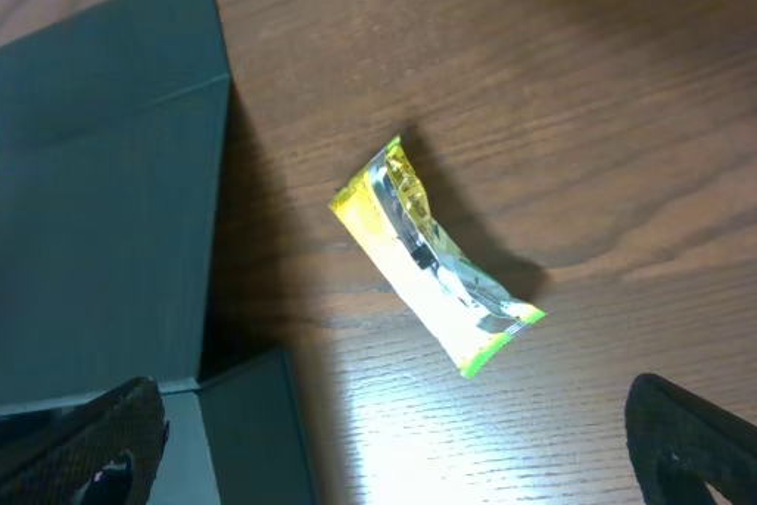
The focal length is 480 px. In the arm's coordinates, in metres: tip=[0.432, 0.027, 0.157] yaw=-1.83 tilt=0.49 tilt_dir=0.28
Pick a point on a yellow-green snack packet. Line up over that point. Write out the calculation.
Yellow-green snack packet: at (466, 306)
Spot straight below the gripper: (465, 310)
Error right in the picture: about 0.000 m
Error up in the picture: about 0.002 m
Picture right, in the arm's axes = (cos(yaw), sin(yaw)) = (cos(-1.83), sin(-1.83)) = (-0.256, -0.967)
Picture up, in the arm's axes = (-sin(yaw), cos(yaw)) = (0.967, -0.256)
Move = error right * picture right + error up * picture up = 0.000 * (-0.256, -0.967) + 0.002 * (0.967, -0.256) = (0.002, -0.001) m
New position = tip + move = (0.432, 0.027) + (0.002, -0.001) = (0.434, 0.026) m
Distance to move = sqrt(0.002^2 + (-0.001)^2) = 0.002 m
Lined up to begin with (within 0.02 m)? 0.002 < 0.02, so yes
